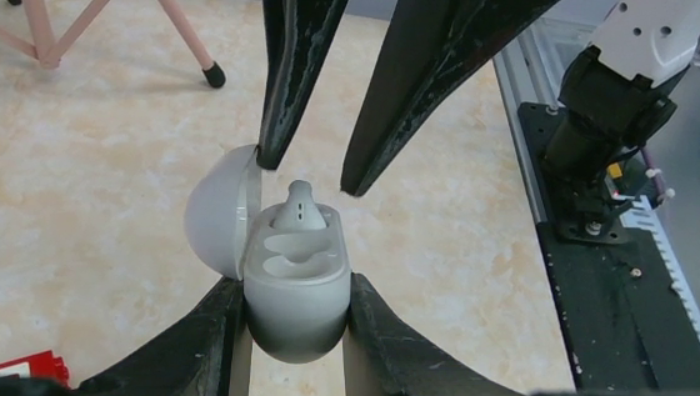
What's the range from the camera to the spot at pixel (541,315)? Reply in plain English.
Maybe 46.8cm.
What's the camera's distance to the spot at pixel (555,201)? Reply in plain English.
Looks like 55.2cm.
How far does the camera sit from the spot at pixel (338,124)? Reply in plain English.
It's 58.0cm away.
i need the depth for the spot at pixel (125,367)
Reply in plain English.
Approximately 8.1cm.
